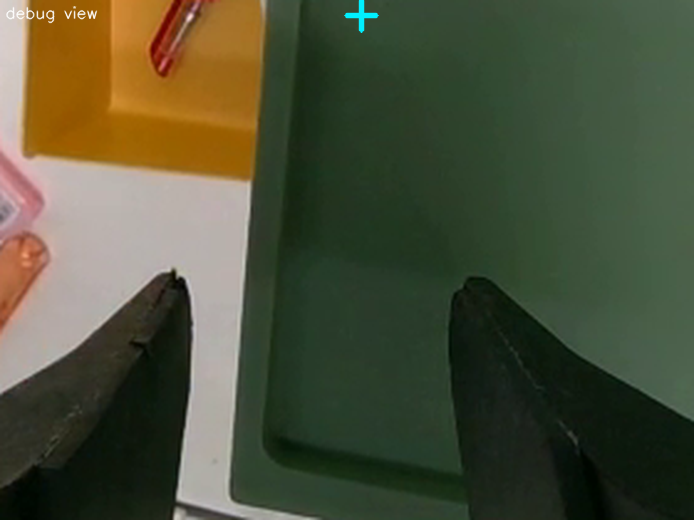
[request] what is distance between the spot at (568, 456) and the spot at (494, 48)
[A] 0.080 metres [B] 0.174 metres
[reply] A
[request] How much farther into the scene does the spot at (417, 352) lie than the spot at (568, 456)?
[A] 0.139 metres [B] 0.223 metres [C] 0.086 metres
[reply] C
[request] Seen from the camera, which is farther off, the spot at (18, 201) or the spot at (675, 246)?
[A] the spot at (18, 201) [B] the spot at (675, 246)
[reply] A
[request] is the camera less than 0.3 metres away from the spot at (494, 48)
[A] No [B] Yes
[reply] B
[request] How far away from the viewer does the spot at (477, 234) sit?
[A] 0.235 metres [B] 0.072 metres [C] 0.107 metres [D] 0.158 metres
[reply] D
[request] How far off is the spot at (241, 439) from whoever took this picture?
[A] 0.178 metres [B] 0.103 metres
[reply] A
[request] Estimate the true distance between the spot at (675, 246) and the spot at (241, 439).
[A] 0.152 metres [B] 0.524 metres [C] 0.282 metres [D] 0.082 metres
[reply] D
